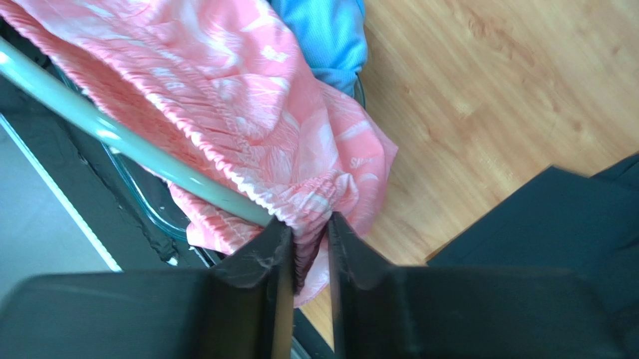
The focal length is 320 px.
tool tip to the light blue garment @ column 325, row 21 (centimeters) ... 19
